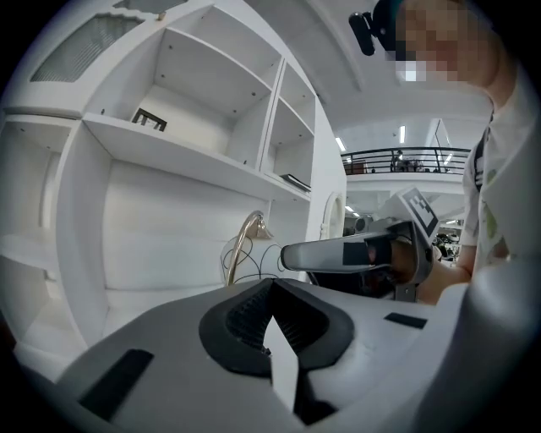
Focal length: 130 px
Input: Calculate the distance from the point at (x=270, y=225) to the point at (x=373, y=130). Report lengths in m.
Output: 5.61 m
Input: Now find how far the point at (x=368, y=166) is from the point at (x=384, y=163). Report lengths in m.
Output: 0.52 m
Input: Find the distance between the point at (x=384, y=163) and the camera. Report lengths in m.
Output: 3.02 m
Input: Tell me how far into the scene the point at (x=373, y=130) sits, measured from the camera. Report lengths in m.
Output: 3.40 m
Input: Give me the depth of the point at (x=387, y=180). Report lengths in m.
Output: 2.50 m
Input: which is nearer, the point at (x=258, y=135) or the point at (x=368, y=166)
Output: the point at (x=258, y=135)
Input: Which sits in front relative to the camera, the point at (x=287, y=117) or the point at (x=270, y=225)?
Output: the point at (x=287, y=117)
